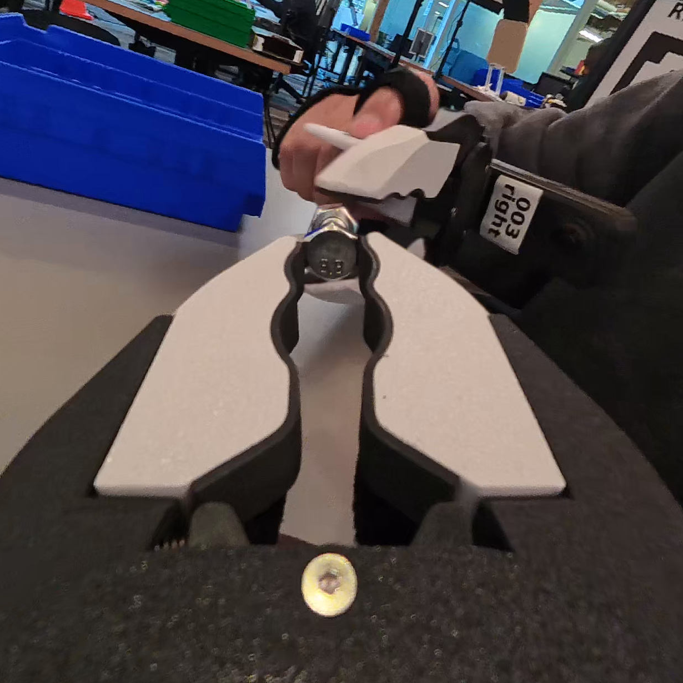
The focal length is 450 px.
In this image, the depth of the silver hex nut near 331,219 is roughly 13.7 cm.
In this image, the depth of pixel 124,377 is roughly 8.1 cm.
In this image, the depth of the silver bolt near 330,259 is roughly 13.4 cm.
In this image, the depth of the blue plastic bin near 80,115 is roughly 34.5 cm.
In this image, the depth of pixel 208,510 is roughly 6.3 cm.
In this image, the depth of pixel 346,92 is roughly 21.8 cm.
